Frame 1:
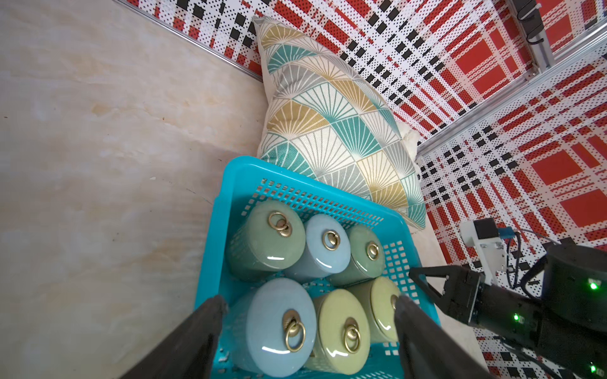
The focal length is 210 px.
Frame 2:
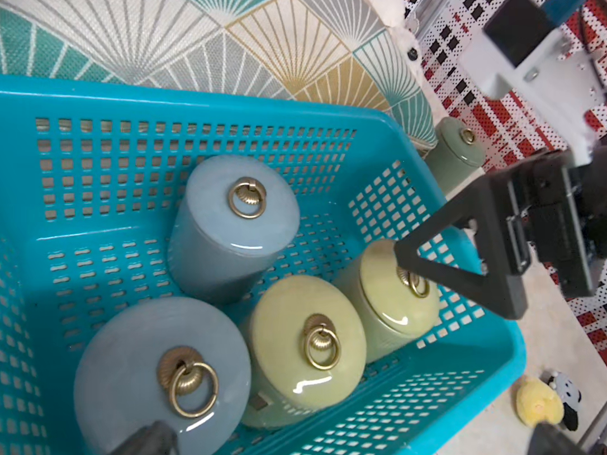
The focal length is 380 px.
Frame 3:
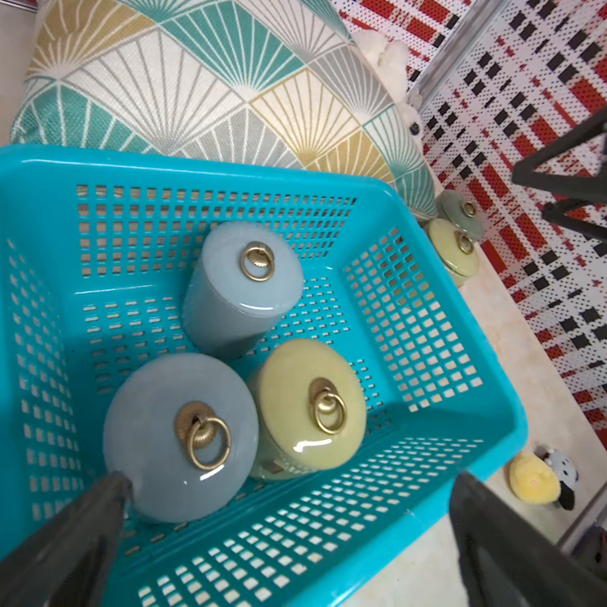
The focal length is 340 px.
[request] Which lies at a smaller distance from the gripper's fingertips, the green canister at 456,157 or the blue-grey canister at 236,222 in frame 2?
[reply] blue-grey canister
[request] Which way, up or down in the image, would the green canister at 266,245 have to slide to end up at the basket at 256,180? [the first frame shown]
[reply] up
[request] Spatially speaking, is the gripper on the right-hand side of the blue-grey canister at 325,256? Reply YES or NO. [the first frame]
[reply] NO
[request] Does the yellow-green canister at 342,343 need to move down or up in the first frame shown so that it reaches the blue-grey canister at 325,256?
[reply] up
